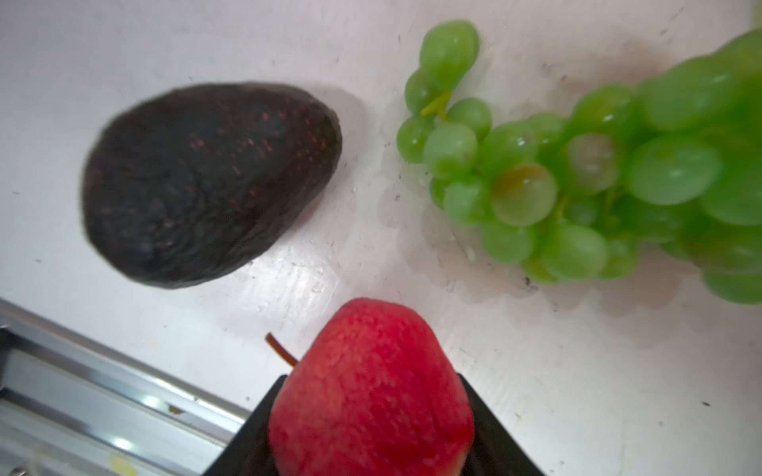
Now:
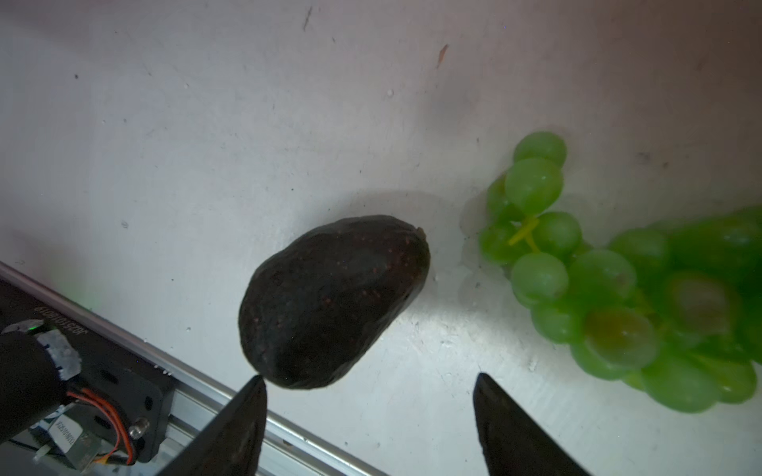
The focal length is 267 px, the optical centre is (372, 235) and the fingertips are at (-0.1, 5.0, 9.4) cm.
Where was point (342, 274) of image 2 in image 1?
[222, 115]
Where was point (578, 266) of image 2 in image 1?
[487, 142]
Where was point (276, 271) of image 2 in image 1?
[137, 113]
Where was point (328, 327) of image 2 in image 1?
[198, 181]
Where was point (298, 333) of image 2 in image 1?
[155, 185]
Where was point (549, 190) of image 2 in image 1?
[461, 55]
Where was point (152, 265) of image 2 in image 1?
out of view
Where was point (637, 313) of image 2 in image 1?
[538, 170]
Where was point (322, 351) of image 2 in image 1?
[190, 215]
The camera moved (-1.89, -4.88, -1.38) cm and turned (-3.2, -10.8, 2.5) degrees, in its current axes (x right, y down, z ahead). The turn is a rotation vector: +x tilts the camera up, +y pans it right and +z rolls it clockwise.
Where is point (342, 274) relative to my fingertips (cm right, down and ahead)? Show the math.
In image 1: (222, 115)
Lens distortion: small
Without the rotation = (222, 115) rotated by (3.2, 10.8, -2.5) degrees = (275, 113)
Shift in y = 113 - 274 = -161 px
Pixels from centre = 113 - 235 = -122 px
Depth = (focal length * move down - pixels from centre * move ahead) / shift = (267 * (-4.88) - (-122) * (-1.38)) / (-161) = (-1302.96 - 168.36) / (-161) = -1471.32 / (-161) = 9.1 cm
Right of the camera = (x - centre x) * depth / focal length = (342 - 372) * 9.1 / 267 = -1.0 cm
Down from the camera = (y - centre y) * depth / focal length = (274 - 235) * 9.1 / 267 = 1.3 cm
Offset = (right, down, depth) - fingertips = (-1.0, 1.3, 9.1) - (-0.1, 5.0, 9.4) = (-0.9, -3.7, -0.3) cm
Between the fingers? no
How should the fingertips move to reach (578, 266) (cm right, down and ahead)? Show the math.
In image 1: (487, 142)
Lens distortion: small
Without the rotation = (487, 142) rotated by (3.2, 10.8, -2.5) degrees = (551, 107)
Shift in y = 107 - 266 = -159 px
Pixels from centre = 107 - 235 = -128 px
Depth = (focal length * move down - pixels from centre * move ahead) / shift = (267 * (-4.88) - (-128) * (-1.38)) / (-159) = (-1302.96 - 176.64) / (-159) = -1479.6 / (-159) = 9.3 cm
Right of the camera = (x - centre x) * depth / focal length = (578 - 372) * 9.3 / 267 = 7.2 cm
Down from the camera = (y - centre y) * depth / focal length = (266 - 235) * 9.3 / 267 = 1.1 cm
Offset = (right, down, depth) - fingertips = (7.2, 1.1, 9.3) - (-0.1, 5.0, 9.4) = (7.3, -3.9, -0.1) cm
Between the fingers? no
